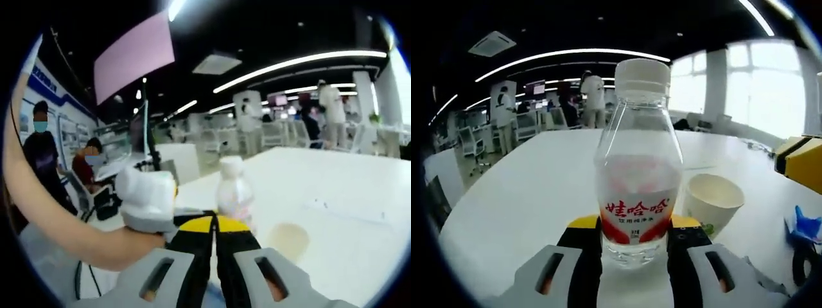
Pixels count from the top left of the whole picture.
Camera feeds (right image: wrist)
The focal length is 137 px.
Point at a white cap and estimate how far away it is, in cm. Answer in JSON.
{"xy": [643, 77], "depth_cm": 6.0}
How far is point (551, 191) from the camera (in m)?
0.229
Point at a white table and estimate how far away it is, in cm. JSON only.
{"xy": [520, 193], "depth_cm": 20.4}
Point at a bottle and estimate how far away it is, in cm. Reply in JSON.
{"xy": [636, 173], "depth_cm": 6.7}
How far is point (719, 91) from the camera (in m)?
2.202
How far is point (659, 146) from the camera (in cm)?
6.8
